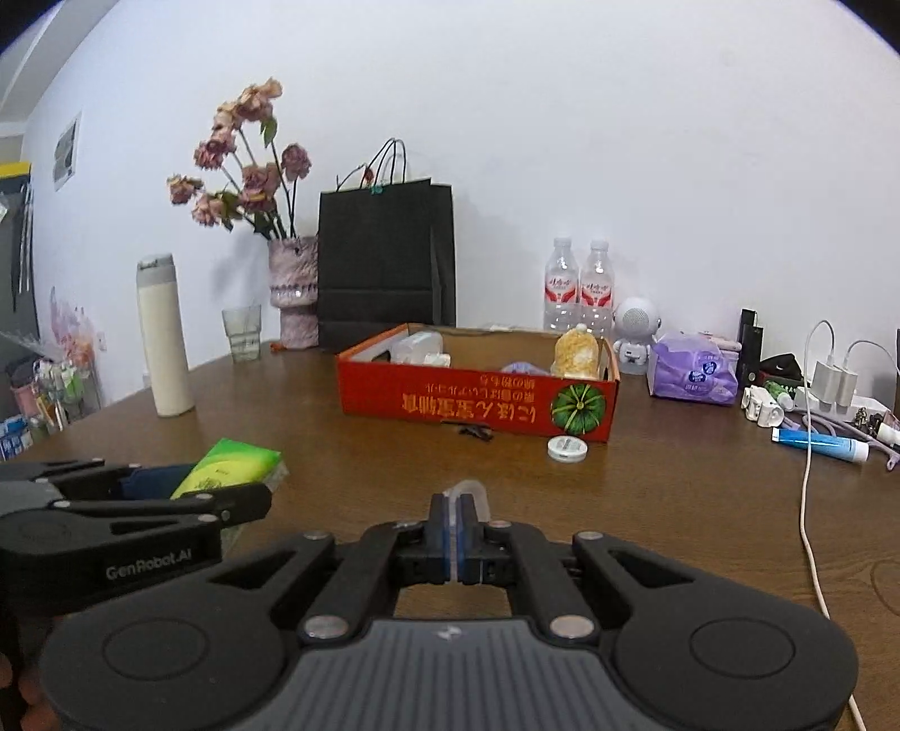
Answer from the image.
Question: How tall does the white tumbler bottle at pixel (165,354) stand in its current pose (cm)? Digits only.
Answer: 21.6

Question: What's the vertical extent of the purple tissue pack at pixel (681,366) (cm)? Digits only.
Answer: 8.0

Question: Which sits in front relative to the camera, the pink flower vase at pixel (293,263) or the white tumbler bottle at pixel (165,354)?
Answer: white tumbler bottle

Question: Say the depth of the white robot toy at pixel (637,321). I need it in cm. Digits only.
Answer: 65.3

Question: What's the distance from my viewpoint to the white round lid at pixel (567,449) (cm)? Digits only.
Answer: 40.5

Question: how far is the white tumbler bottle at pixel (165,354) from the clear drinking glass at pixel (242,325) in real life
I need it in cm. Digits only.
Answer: 29.3

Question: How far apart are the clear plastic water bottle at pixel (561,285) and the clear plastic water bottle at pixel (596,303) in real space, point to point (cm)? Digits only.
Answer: 6.9

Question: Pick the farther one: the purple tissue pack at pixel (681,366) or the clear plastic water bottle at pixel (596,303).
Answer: clear plastic water bottle

